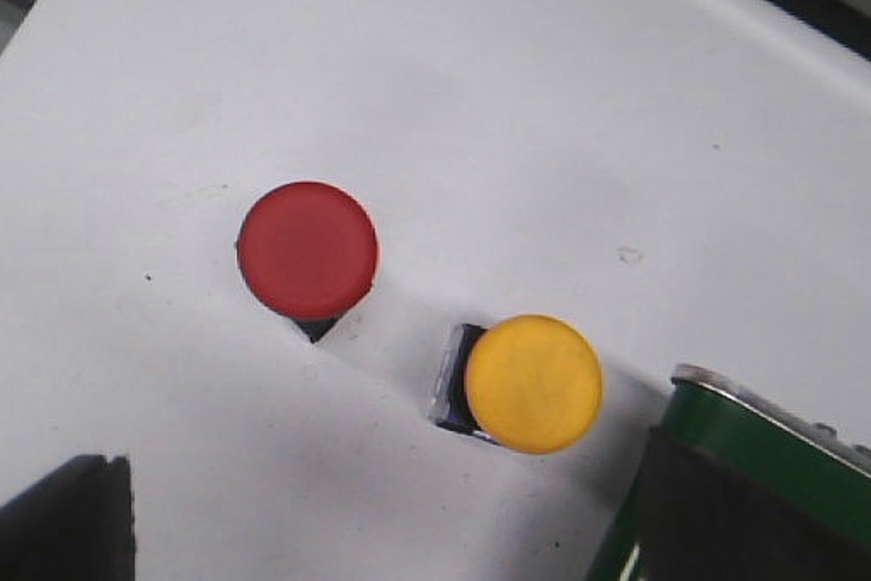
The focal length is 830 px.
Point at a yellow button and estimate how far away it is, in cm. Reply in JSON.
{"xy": [534, 368], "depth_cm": 23.1}
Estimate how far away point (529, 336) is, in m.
0.232
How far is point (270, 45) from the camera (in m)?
0.307
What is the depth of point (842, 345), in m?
0.320
